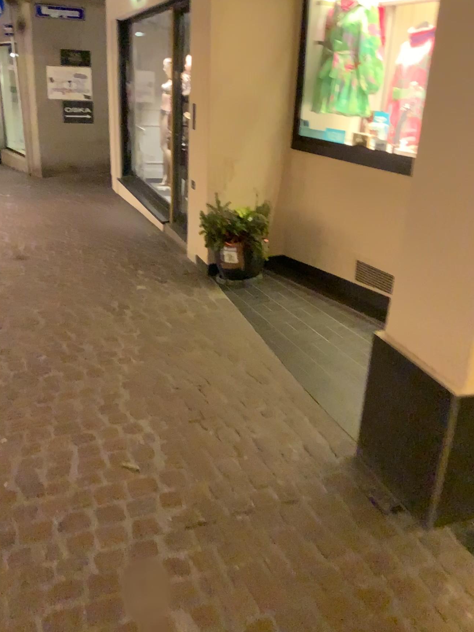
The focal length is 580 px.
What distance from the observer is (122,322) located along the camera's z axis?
3797 mm

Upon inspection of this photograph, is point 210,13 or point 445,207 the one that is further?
point 210,13

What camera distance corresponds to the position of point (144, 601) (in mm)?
1659

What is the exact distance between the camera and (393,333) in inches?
80.4

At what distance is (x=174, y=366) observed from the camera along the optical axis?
10.4 feet

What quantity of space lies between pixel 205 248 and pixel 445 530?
124 inches

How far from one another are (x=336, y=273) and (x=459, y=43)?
9.25 feet

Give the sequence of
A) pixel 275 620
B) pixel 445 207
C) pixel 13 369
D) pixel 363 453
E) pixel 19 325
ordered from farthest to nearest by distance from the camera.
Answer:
pixel 19 325
pixel 13 369
pixel 363 453
pixel 445 207
pixel 275 620

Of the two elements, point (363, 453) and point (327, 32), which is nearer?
point (363, 453)

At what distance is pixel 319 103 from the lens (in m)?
4.31

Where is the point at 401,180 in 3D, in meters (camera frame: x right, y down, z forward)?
(1.05, -0.86, 3.67)

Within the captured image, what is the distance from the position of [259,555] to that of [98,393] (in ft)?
4.37

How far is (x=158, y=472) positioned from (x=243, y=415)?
22.0 inches

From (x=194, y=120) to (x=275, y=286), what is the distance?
1445 millimetres

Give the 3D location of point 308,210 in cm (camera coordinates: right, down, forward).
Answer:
(58, -85, 465)

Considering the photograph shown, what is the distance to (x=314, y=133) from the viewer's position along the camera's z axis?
175 inches

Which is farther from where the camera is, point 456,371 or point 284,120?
point 284,120

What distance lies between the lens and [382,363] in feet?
6.89

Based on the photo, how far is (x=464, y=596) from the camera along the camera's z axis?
167 centimetres

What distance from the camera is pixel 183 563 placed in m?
1.80

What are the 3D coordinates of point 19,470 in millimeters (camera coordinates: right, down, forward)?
(-845, 597, 2255)

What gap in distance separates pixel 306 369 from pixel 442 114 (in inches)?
65.8

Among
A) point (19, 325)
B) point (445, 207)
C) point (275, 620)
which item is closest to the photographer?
point (275, 620)
